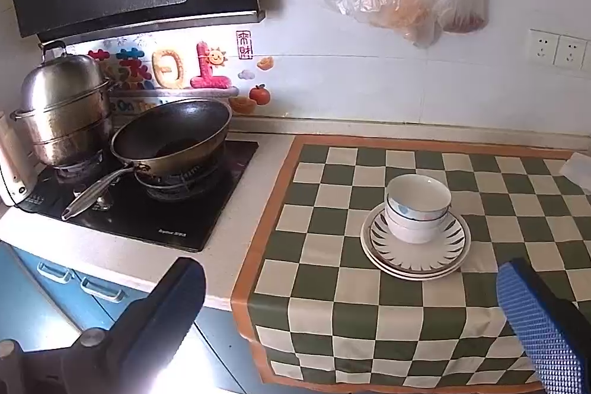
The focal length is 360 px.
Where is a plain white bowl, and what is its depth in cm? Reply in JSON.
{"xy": [417, 197], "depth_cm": 63.9}
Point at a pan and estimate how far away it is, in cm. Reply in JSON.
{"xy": [170, 138], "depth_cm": 86.7}
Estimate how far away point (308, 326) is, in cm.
56.8
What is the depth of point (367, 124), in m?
1.00
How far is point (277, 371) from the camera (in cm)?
69.0
